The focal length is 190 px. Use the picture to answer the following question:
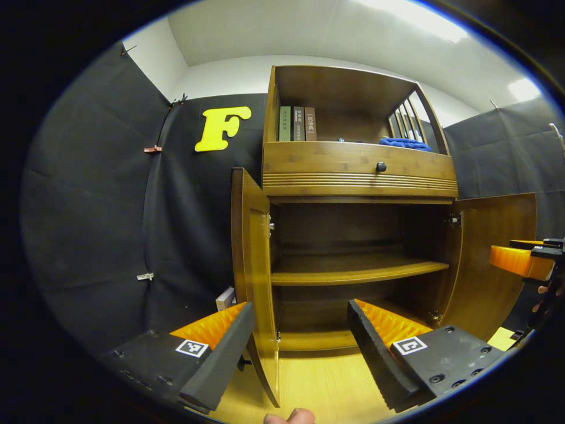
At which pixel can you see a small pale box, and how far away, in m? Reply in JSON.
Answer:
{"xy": [225, 297], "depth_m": 0.577}

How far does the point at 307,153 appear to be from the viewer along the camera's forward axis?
1.444 ft

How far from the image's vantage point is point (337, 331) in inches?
21.51

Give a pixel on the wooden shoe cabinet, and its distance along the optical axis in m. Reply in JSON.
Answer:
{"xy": [358, 171], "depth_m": 0.424}

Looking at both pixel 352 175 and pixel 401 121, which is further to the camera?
pixel 401 121

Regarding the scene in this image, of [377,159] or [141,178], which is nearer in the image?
[377,159]

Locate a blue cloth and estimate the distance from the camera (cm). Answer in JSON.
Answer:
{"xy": [404, 143], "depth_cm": 49.1}

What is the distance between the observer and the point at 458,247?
0.361m

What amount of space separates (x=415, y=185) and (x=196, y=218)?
2.954ft

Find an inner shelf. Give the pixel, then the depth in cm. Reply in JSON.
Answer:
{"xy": [355, 270], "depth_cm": 49.0}

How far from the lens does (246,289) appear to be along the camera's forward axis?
15.3cm

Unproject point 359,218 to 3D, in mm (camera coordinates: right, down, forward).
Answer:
(328, 32, 751)

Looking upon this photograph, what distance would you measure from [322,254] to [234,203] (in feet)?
2.129

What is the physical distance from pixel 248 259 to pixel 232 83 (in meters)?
1.386

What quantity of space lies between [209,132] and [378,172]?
0.878 meters

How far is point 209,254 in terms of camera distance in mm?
850

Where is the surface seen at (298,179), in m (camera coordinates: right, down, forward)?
(0.036, -0.086, 0.435)

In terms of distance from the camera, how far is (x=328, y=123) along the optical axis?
2.727 feet

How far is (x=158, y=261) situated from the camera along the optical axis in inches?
31.00

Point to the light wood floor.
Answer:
(329, 383)

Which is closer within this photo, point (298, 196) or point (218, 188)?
point (298, 196)

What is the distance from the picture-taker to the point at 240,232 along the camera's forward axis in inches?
6.08

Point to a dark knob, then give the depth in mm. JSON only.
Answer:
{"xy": [381, 166], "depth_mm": 399}
